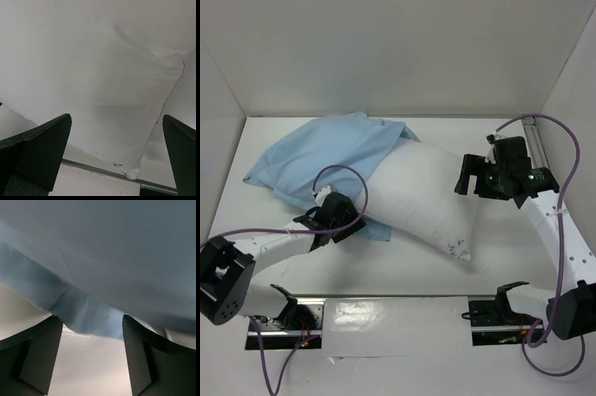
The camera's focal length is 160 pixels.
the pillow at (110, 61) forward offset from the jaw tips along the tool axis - 0.089 m
